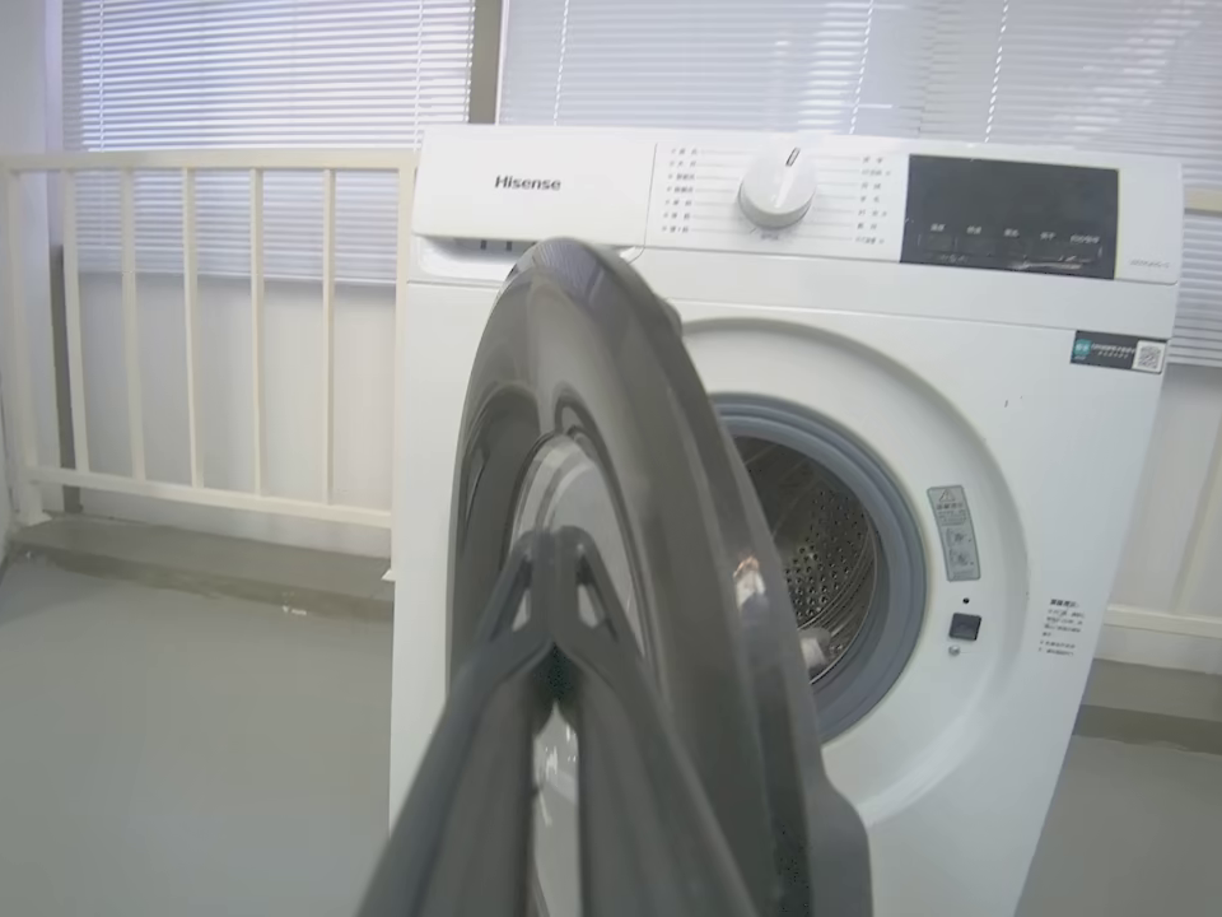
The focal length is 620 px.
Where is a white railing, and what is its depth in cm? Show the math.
Position in the image: (110, 161)
Opposite edges: (202, 150), (202, 504)
Span in pixels = 504 - 150 = 354 px
Physical span ~ 82.5 cm
Distance = focal length * physical span / span in pixels = 620 * 82.5 / 354 = 144.5 cm
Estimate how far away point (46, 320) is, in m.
1.523
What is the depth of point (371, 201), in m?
1.284
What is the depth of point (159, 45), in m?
1.339
